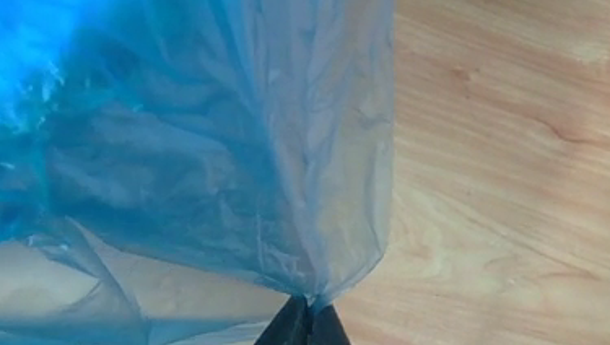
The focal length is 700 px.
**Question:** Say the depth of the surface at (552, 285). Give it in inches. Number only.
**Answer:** 12.9

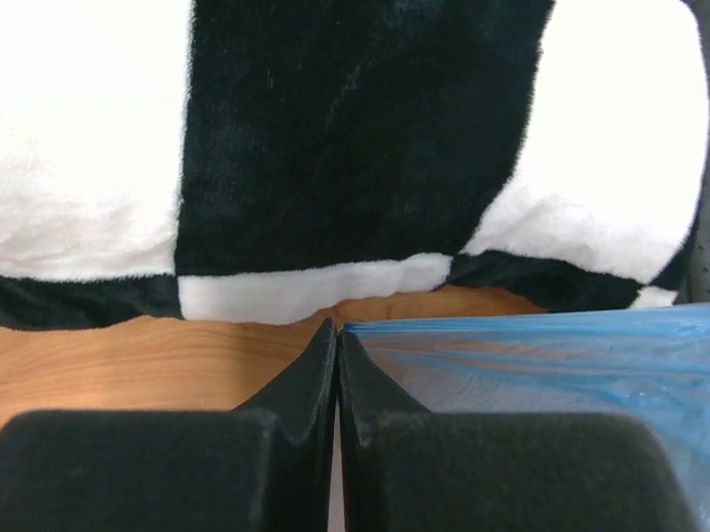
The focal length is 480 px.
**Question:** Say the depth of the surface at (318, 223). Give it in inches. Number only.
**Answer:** 8.3

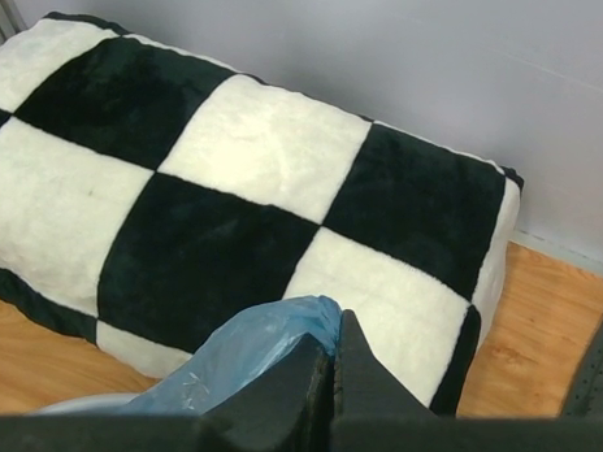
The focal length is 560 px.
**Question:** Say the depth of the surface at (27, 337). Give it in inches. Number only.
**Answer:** 24.4

